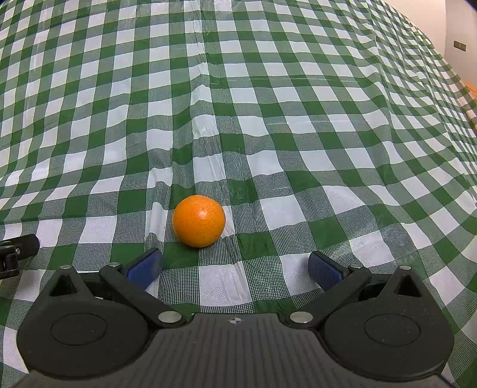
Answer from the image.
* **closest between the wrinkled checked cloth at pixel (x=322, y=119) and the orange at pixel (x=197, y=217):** The orange
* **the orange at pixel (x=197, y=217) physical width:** 3.8 cm
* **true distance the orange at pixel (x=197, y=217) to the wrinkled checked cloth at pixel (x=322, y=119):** 21.5 cm
